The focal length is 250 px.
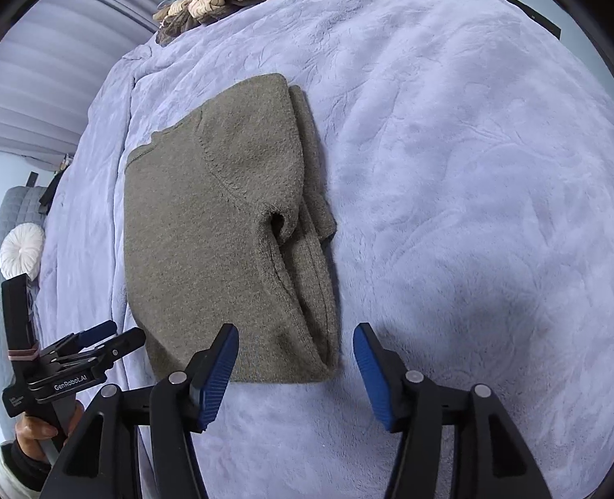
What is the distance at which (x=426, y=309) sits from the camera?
14.1 centimetres

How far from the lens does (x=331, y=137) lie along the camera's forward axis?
0.187m

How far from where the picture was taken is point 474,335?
11.9cm

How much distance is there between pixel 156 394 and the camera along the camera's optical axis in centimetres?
6.1

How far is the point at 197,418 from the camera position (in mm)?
61

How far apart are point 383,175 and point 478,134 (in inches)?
3.17

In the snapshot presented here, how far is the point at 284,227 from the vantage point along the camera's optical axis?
0.164 meters

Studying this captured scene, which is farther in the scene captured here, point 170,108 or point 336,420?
point 170,108

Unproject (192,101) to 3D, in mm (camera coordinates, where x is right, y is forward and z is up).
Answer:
(-171, 302, 232)

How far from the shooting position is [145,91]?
0.440 m

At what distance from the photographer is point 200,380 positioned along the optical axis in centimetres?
7.4

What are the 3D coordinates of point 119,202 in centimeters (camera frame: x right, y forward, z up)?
(-34.9, 36.4, 9.5)

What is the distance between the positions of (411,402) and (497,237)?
114 millimetres

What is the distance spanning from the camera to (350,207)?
0.174 meters

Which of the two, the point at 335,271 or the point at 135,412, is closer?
the point at 135,412

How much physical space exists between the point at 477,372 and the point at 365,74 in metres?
0.258

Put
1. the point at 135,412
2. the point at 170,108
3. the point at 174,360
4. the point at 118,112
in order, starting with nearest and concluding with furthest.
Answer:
the point at 135,412 < the point at 174,360 < the point at 170,108 < the point at 118,112

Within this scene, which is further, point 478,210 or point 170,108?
point 170,108

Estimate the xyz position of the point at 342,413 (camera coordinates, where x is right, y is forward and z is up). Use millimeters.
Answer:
(27, 149, -117)

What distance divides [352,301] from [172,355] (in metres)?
0.179

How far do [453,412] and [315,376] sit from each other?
106mm

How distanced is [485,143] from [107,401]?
0.240 meters

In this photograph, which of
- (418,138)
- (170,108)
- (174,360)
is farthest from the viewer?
(170,108)
